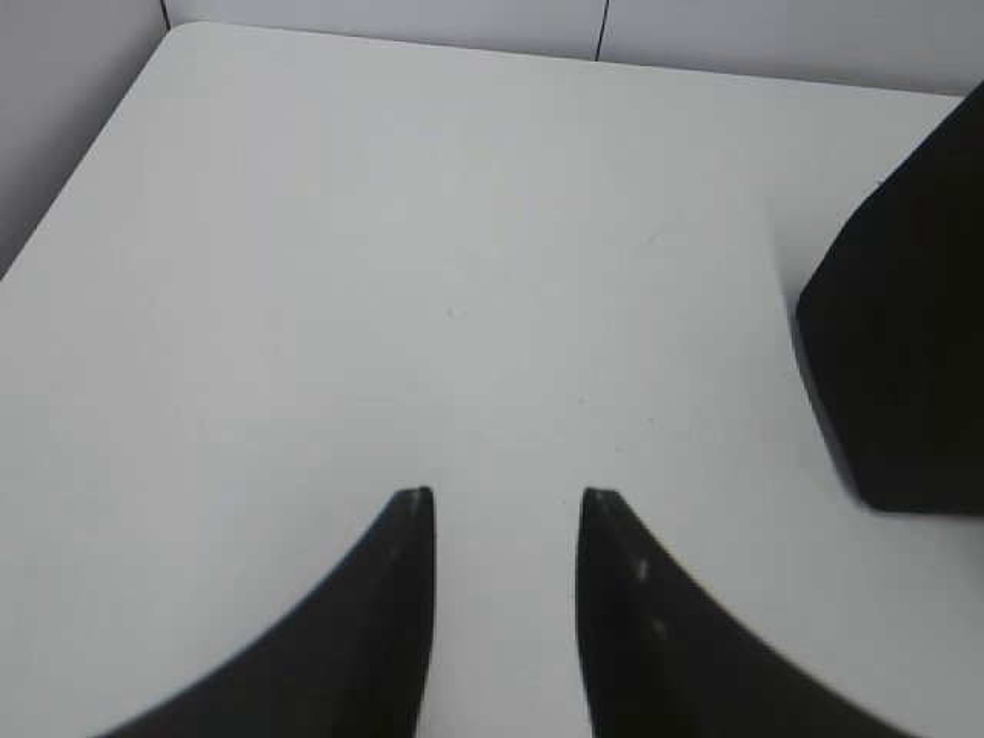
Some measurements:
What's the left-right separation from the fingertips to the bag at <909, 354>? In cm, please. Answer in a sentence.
The off-center distance of the bag at <909, 354> from the gripper centerline is 19.0 cm to the right.
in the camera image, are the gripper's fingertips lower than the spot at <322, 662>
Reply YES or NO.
NO.
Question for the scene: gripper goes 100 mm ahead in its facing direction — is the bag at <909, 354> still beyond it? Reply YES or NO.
YES.
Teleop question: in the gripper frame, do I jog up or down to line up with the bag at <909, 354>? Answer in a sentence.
In the gripper's frame, the vertical direction toward the bag at <909, 354> is down.
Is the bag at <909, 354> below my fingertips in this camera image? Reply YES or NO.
NO.
